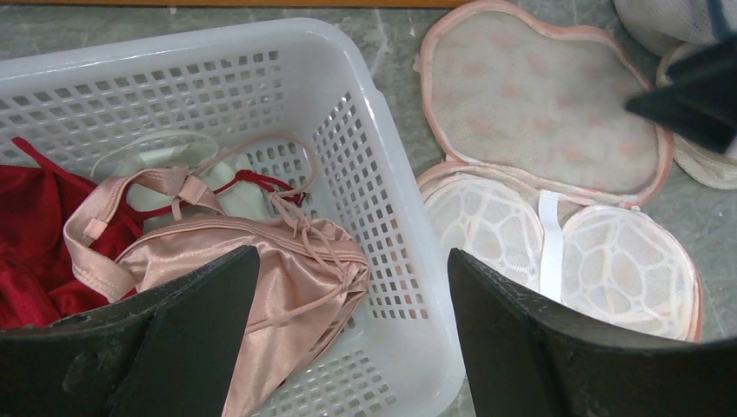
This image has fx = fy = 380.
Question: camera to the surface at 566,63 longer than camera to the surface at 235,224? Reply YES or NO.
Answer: YES.

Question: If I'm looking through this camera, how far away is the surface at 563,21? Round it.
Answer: 44 centimeters.

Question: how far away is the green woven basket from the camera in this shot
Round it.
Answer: Not in frame.

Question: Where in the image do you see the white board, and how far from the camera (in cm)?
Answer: No white board in view.

